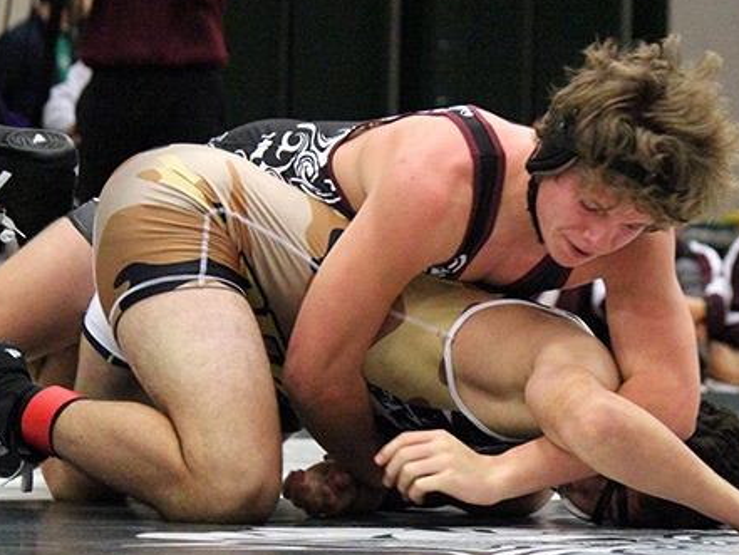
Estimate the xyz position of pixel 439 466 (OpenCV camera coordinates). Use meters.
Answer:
(0.08, 0.22, 3.92)

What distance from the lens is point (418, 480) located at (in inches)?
153

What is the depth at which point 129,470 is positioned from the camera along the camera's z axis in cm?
416

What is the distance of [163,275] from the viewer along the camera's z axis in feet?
14.0

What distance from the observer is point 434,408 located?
14.0 ft

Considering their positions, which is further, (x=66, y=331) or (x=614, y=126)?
(x=66, y=331)

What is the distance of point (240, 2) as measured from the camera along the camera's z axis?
47.1ft

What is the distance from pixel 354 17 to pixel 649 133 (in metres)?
11.0

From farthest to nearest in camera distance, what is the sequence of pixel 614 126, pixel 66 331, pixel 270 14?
1. pixel 270 14
2. pixel 66 331
3. pixel 614 126

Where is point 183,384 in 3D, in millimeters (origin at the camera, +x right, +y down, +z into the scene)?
(-230, 133, 4137)

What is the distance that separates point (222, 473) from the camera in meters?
4.09

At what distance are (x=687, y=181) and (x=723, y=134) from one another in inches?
4.3

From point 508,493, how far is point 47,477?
3.28ft

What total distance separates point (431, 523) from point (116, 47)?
12.6 feet

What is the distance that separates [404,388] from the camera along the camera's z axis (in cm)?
426

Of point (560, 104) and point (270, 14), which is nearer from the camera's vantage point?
point (560, 104)

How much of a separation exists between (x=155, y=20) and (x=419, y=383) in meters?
3.78

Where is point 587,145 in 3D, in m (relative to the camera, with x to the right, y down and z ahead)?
(0.25, -0.15, 3.84)

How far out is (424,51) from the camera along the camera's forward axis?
15.0 meters

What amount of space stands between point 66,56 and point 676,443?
8904 mm

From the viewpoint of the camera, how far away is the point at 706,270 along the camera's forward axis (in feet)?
35.0

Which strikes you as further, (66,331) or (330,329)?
(66,331)

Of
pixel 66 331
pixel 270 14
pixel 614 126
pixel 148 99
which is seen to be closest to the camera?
pixel 614 126
